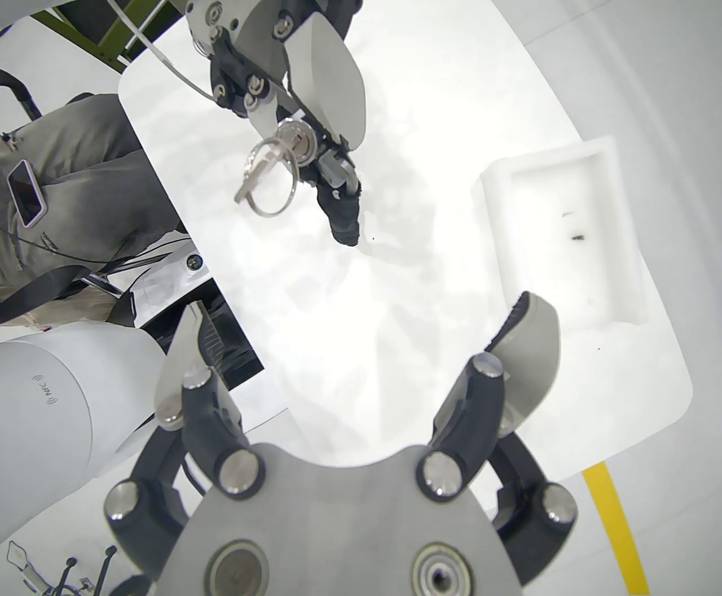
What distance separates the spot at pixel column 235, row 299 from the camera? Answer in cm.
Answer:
Looks like 46.1 cm.
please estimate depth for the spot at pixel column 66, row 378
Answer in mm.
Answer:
It's roughly 308 mm from the lens.
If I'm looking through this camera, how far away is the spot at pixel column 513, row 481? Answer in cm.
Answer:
Roughly 7.5 cm from the viewpoint.
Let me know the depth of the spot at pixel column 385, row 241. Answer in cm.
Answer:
Depth: 41.3 cm.
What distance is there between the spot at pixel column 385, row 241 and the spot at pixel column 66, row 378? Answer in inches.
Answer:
I get 17.7 in.
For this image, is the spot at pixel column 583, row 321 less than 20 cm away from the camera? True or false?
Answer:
false
